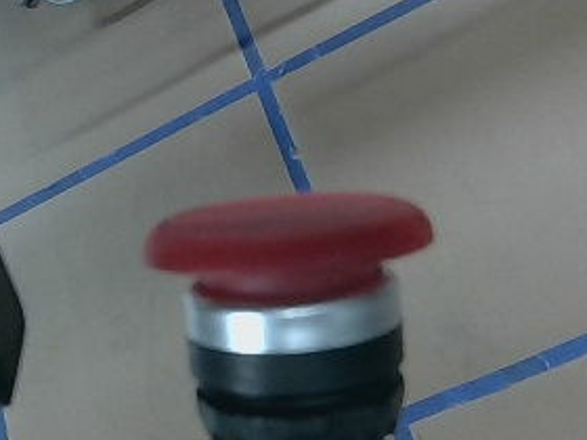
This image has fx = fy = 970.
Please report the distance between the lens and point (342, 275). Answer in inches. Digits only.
4.9
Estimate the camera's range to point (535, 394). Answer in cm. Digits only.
50.7
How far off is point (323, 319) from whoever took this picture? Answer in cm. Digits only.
12.0
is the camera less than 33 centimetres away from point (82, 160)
No.
